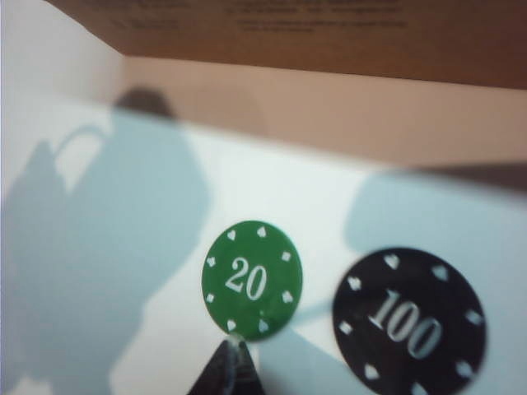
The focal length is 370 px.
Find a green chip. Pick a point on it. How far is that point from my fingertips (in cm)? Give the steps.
Where the fingertips would meet: pixel (233, 342), depth ≈ 9.6 cm
Green chip: pixel (251, 276), depth ≈ 12.4 cm
Ahead = object depth − fingertip depth = 12.4 − 9.6 = 2.8 cm
Right of the fingertips ≈ 0.3 cm
Down from the fingertips ≈ -1.1 cm
Distance = √(ahead² + right² + down²) = √(2.8² + 0.3² + (-1.1)²) = 3.0 cm
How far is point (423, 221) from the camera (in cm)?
10.2
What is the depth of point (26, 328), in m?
0.180
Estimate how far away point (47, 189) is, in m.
0.197
